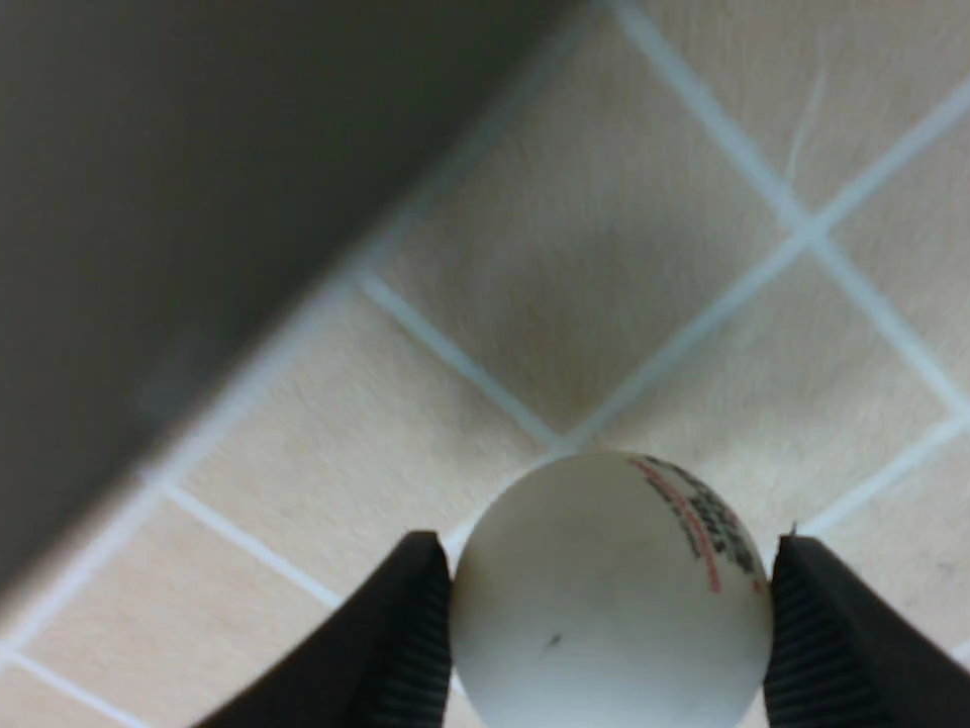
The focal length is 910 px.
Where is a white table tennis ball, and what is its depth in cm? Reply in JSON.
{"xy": [611, 625], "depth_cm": 9.6}
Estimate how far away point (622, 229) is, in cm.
12.1
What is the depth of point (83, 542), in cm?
14.4
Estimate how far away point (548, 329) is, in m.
0.128
